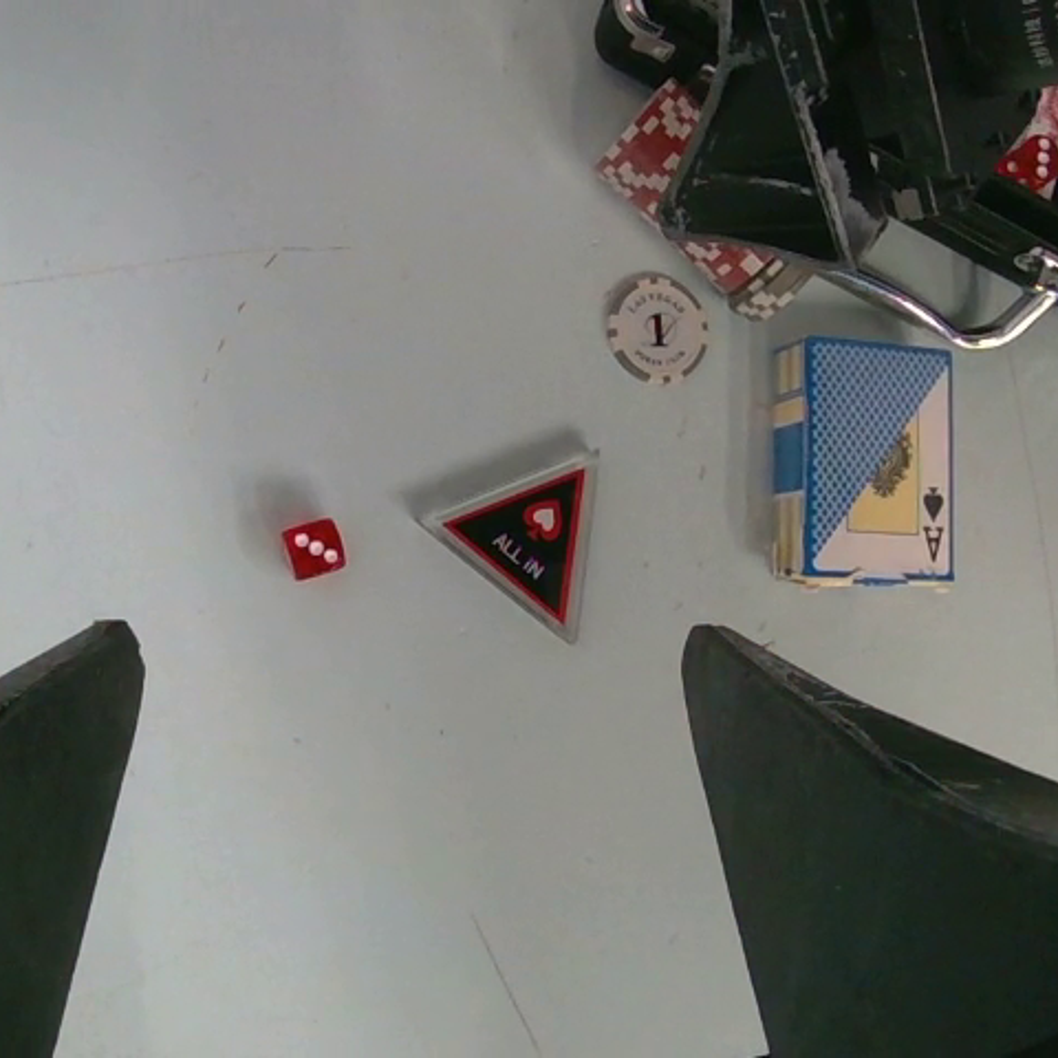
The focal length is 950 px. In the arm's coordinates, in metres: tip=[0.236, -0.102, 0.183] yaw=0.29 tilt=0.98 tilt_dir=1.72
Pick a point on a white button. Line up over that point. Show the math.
White button: pixel (653, 325)
Where the gripper would land: (299, 623)
Offset right in the picture ~ 0.131 m
Offset up in the picture ~ 0.111 m
Picture right, in the arm's axes = (cos(yaw), sin(yaw)) = (cos(0.29), sin(0.29)) = (0.958, 0.286)
Picture up, in the arm's axes = (-sin(yaw), cos(yaw)) = (-0.286, 0.958)
Move = offset right * picture right + offset up * picture up = 0.131 * (0.958, 0.286) + 0.111 * (-0.286, 0.958) = (0.094, 0.144) m
Goal = tip + move = (0.236, -0.102) + (0.094, 0.144) = (0.330, 0.042) m
Distance to move = sqrt(0.094**2 + 0.144**2) = 0.172 m
Lined up already (within 0.02 m)? 0.172 >= 0.02, so no
